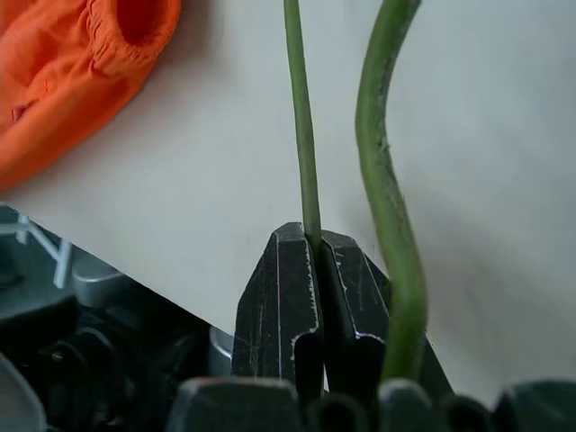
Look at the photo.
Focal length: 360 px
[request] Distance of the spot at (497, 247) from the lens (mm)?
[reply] 110 mm
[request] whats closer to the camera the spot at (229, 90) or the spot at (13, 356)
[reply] the spot at (229, 90)
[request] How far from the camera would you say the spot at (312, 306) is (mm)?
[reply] 61 mm
